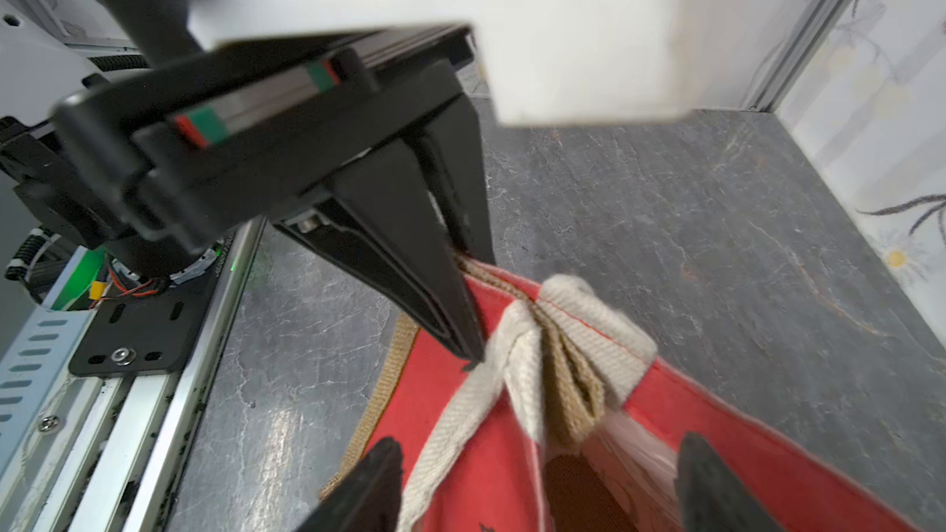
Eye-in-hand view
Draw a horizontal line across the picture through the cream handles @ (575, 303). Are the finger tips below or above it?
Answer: Below
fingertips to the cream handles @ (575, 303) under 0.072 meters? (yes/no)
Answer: Yes
